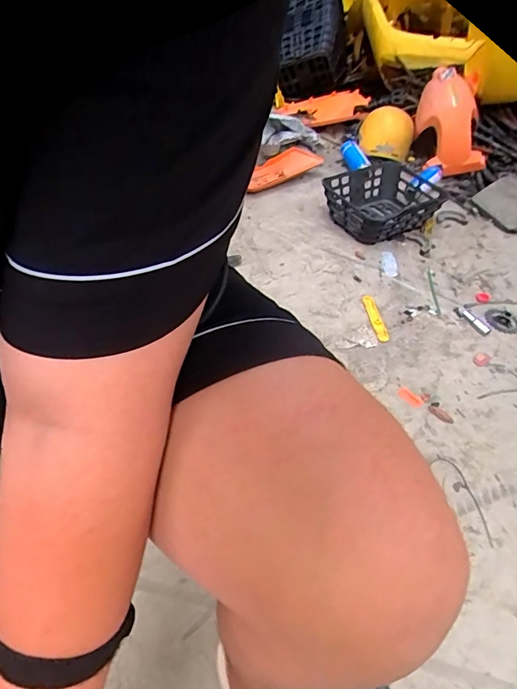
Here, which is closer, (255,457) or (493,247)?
(255,457)

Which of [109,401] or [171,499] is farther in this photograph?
[171,499]

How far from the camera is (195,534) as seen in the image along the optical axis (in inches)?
8.66

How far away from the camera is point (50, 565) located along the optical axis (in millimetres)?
210

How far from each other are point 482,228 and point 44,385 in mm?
1324

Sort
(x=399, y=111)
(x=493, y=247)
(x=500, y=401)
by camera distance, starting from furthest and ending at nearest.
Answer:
1. (x=399, y=111)
2. (x=493, y=247)
3. (x=500, y=401)

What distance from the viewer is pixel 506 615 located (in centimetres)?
64.0

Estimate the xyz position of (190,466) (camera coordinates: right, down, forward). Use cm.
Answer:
(-3.6, 6.4, 22.5)

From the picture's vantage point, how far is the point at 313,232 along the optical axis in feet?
4.049

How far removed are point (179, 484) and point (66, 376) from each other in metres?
0.082

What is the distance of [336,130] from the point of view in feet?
5.408

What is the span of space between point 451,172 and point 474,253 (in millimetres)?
359

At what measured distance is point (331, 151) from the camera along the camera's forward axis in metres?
1.543

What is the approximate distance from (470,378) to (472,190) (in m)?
0.726

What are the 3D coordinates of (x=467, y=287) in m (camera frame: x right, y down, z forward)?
(0.529, -0.145, 1.078)

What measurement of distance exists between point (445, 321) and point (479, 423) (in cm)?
27.1

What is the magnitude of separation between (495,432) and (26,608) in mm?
855

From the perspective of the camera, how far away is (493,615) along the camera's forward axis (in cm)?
63.7

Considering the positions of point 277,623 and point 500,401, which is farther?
point 500,401

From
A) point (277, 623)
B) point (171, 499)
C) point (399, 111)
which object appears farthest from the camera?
point (399, 111)

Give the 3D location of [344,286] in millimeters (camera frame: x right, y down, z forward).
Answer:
(219, -149, 1090)

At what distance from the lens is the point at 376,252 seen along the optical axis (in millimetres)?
1160

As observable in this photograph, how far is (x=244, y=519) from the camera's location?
19.9 centimetres
